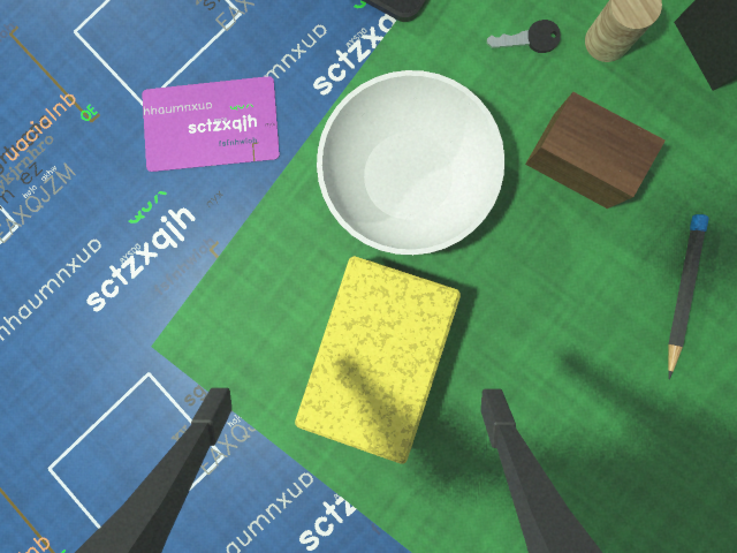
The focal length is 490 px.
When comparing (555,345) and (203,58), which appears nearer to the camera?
(555,345)

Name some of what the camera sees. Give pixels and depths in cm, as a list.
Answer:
- cylinder (620, 28): 27.2 cm
- key (531, 37): 30.6 cm
- sponge (378, 360): 26.8 cm
- pencil (686, 289): 28.8 cm
- bowl (410, 163): 30.4 cm
- block (594, 151): 27.0 cm

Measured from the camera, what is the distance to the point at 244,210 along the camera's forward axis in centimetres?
31.2

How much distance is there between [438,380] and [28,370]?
0.848 feet

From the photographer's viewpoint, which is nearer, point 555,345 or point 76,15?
point 555,345

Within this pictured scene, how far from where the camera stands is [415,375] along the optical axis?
266 mm

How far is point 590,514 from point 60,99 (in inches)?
16.54

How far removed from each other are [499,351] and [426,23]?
21.1 cm

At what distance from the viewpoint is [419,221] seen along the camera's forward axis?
11.81 inches

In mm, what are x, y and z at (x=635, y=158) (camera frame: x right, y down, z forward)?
(145, -64, 269)

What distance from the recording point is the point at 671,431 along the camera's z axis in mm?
291

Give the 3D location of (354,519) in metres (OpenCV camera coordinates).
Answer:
(-0.009, 0.146, 0.298)

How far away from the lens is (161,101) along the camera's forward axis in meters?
0.318

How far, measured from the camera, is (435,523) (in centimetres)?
29.5

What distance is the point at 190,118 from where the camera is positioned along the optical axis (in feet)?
1.037

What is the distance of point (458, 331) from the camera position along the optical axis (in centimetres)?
30.1

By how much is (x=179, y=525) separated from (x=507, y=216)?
0.277 metres
